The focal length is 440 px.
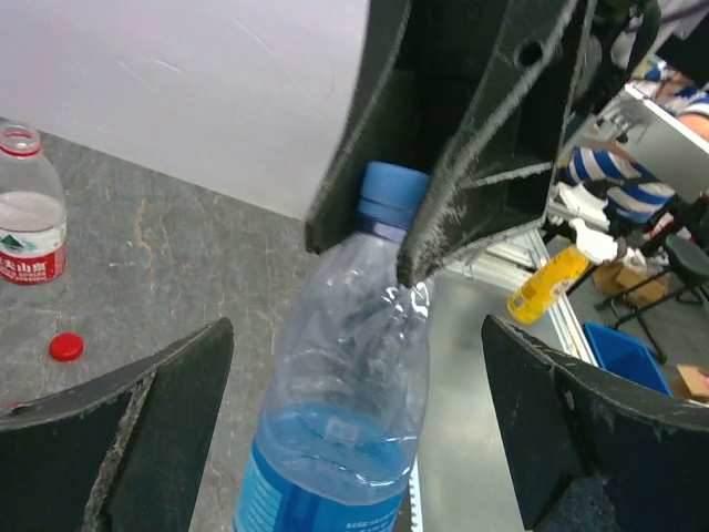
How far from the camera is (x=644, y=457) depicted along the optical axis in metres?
0.064

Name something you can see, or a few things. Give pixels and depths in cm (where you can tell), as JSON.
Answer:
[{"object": "red cap", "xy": [67, 347], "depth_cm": 48.0}, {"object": "clear red-label bottle", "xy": [28, 212]}, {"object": "blue cap", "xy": [392, 191], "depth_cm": 14.2}]

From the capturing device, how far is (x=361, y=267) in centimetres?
14.7

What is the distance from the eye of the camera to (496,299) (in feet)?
3.007

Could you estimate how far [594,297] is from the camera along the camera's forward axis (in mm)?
2739

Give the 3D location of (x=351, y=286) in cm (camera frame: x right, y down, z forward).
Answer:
(-0.3, 0.6, 14.8)

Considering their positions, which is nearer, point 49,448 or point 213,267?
point 49,448

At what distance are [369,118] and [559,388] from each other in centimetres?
10.8

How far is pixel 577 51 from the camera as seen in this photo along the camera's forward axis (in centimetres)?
14.5

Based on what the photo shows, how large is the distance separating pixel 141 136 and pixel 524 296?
780 mm

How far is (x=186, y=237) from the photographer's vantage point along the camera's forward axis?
0.679 metres

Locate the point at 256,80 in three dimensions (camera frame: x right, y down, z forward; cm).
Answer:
(-16.9, -30.2, 69.7)

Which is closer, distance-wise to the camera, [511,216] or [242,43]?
[511,216]

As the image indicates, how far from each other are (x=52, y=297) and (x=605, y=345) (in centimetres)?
187.3

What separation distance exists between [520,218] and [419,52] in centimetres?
7.8

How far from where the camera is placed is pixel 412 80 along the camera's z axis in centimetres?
17.2

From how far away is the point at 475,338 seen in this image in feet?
2.631

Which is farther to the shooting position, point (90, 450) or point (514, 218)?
point (514, 218)
